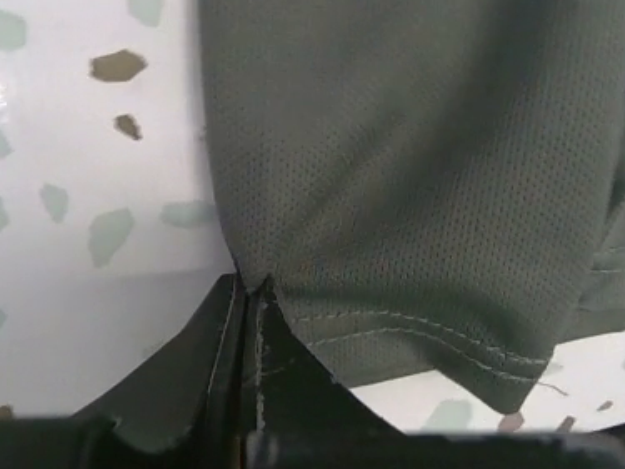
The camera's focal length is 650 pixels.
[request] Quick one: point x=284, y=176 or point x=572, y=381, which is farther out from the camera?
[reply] point x=572, y=381
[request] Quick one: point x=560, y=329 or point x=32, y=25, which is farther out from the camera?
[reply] point x=560, y=329
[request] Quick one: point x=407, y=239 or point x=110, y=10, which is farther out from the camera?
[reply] point x=407, y=239
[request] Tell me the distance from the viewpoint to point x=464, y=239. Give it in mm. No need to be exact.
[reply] 142
